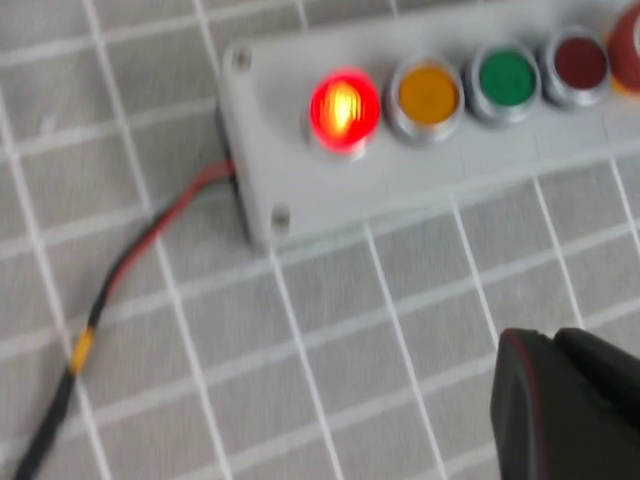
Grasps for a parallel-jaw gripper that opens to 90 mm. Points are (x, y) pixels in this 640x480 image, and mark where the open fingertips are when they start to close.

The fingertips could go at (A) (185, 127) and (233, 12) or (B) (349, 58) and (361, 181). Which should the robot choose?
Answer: B

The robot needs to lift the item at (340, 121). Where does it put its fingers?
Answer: [[314, 173], [362, 64]]

